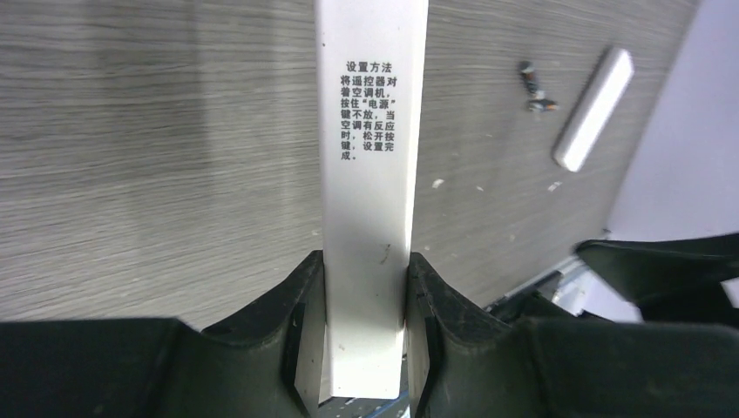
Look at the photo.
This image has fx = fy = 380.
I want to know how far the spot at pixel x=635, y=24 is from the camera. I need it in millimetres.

429 millimetres

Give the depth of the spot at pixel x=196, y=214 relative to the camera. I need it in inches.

7.4 inches

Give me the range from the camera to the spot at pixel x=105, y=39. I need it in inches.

5.5 inches

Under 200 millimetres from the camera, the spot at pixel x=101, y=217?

yes

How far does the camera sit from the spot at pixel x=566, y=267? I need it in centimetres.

63.1 centimetres

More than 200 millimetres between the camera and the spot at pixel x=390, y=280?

no

